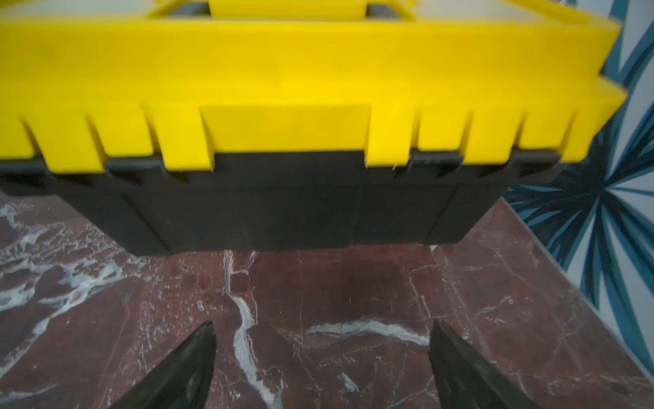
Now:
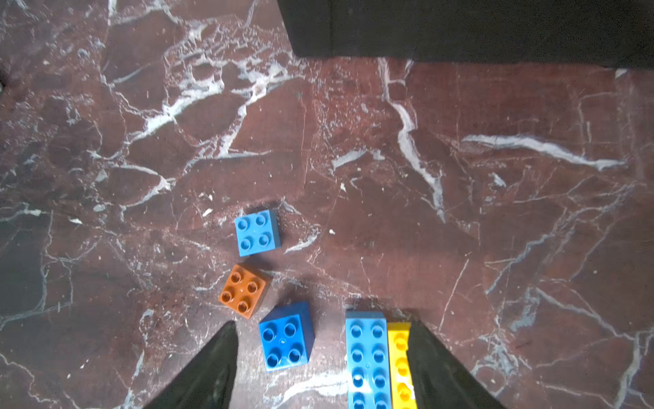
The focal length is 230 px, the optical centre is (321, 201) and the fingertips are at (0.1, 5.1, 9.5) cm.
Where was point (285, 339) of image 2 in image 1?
out of view
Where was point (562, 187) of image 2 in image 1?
[418, 381]
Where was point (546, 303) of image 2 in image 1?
out of view
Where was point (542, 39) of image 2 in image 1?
[350, 231]
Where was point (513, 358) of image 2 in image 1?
out of view
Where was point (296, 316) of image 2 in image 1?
out of view
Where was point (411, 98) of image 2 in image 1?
[253, 289]
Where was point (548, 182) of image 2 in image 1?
[403, 376]
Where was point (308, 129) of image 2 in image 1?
[122, 343]
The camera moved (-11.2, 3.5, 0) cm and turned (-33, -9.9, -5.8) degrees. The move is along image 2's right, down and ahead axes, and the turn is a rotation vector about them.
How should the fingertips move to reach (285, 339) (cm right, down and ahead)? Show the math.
In image 1: out of view, so can't triangulate
Depth ≈ 16.9 cm
Right of the camera ≈ -2.7 cm
Down from the camera ≈ 9.5 cm
From the fingertips = (right, down, depth) − fingertips = (-2.7, 9.5, 16.9) − (0.1, 5.1, 9.5) = (-2.8, 4.4, 7.4) cm
Between the fingers? no
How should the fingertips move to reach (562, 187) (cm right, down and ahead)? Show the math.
In image 1: (418, 381)
Lens distortion: small
Without the rotation = (418, 381) rotated by (33, 9.9, 5.8) degrees = (430, 236)
Disparity in x = 430 − 562 = -132 px
Pixels from centre = 430 − 321 = 109 px
Depth = (focal length × move right − pixels from centre × move ahead) ÷ disparity = (230 × (-11.2) − 109 × 0) ÷ (-132) = (-2576 − 0) ÷ (-132) = -2576 ÷ (-132) = 19.5 cm
Right of the camera = (x − centre x) × depth ÷ focal length = (562 − 321) × 19.5 ÷ 230 = 20.4 cm
Down from the camera = (y − centre y) × depth ÷ focal length = (187 − 201) × 19.5 ÷ 230 = -1.2 cm
From the fingertips = (right, down, depth) − fingertips = (20.4, -1.2, 19.5) − (0.1, 5.1, 9.5) = (20.3, -6.3, 10.0) cm
Between the fingers? no
